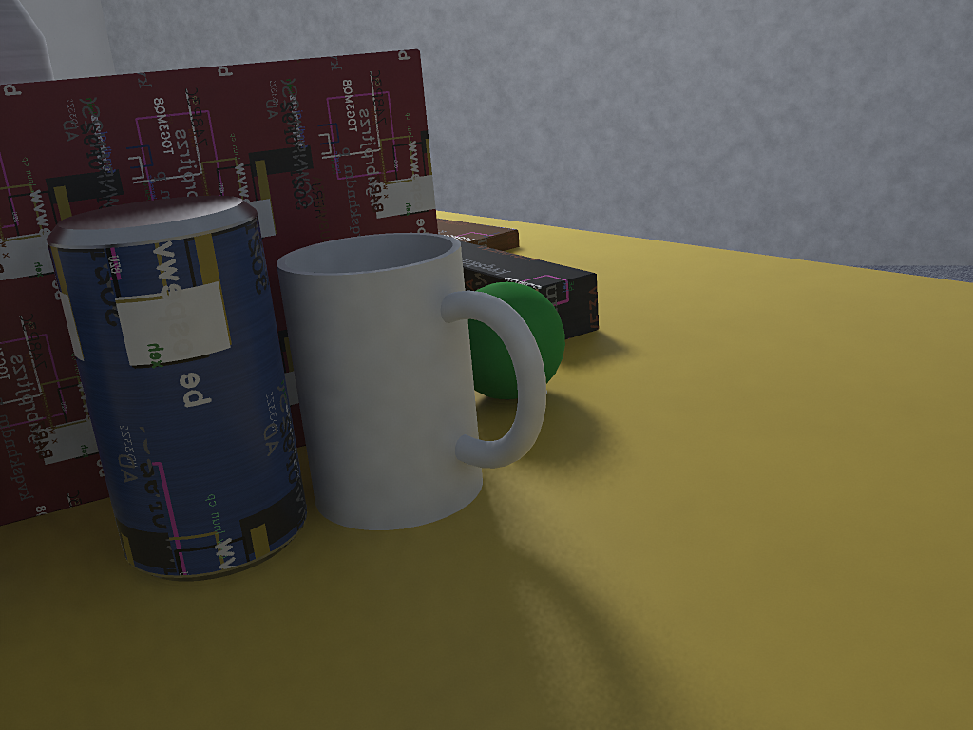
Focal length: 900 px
please estimate depth for the can at [182, 381]
Give it in inches. Number only.
11.1
The spot at [433, 77] vs the mug at [398, 377]: is the first one nearer the camera?
Nope
For this photo, is the spot at [221, 365] or the spot at [56, 131] closer to the camera?
spot at [221, 365]
The spot at [259, 65]: more than 30 inches from the lens or not?
Nope
I want to know how far the spot at [68, 699] is from the camera. Give it in inches. Number only.
10.1
camera to the spot at [637, 345] distance pls
Give it in inches. Number only.
19.8
How far away from the viewer does the spot at [321, 413] sit in inches? Number only.
12.8
What distance is there between the can at [182, 381] and the mug at [398, 377] in inches? Number only.
2.8
